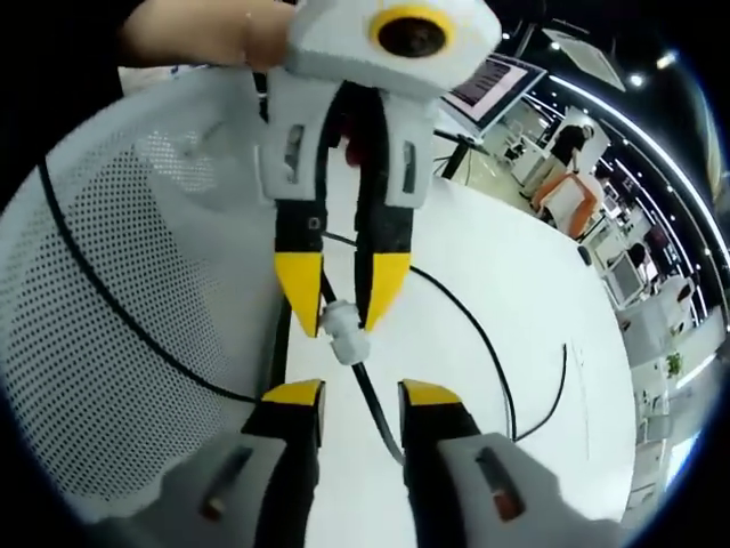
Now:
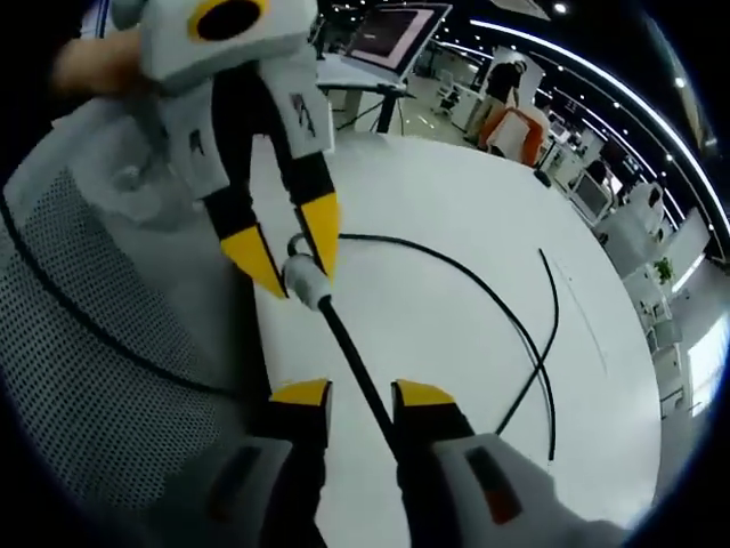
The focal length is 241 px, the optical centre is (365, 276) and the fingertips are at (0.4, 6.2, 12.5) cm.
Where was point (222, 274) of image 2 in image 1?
[266, 280]
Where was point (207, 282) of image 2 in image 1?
[247, 282]
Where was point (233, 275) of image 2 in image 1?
[276, 287]
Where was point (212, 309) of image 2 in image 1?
[247, 314]
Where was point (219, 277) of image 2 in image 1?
[262, 282]
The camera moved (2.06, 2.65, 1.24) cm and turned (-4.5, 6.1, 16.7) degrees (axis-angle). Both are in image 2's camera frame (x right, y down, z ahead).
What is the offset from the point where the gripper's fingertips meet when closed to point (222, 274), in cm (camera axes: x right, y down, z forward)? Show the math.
Match in image 1: (266, 280)
Lens distortion: too large to triangulate
Depth ~ 22.7 cm
Right of the camera ~ -15.4 cm
Down from the camera ~ -0.2 cm
Offset = (right, down, depth) - fingertips = (-15.4, -0.2, 22.7) - (0.4, 6.2, 12.5) = (-15.8, -6.4, 10.2) cm
Is that point where the fingertips would close? no
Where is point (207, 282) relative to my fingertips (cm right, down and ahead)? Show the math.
Match in image 1: (247, 282)
Lens distortion: too large to triangulate
Depth ~ 20.8 cm
Right of the camera ~ -16.2 cm
Down from the camera ~ 0.7 cm
Offset = (right, down, depth) - fingertips = (-16.2, 0.7, 20.8) - (0.4, 6.2, 12.5) = (-16.6, -5.5, 8.3) cm
Is that point where the fingertips would close? no
